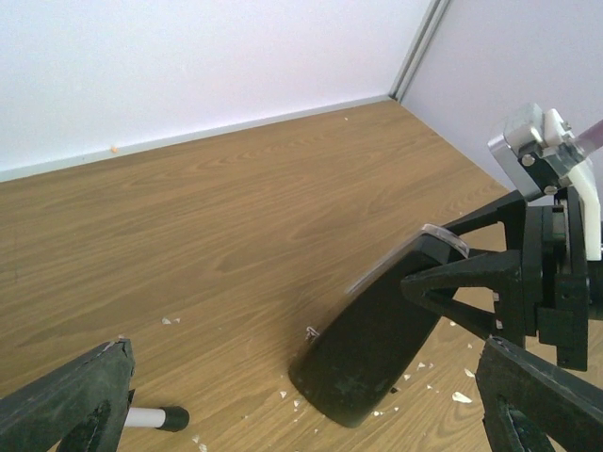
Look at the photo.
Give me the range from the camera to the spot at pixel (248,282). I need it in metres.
0.428 meters.
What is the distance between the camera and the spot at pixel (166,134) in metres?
0.569 meters.
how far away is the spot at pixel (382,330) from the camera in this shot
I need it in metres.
0.278 meters.
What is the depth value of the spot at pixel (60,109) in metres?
0.447 meters.
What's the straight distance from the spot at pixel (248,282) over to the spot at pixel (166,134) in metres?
0.291 meters.
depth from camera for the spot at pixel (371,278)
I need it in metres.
0.274 meters.
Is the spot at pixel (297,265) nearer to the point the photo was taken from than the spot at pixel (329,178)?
Yes.
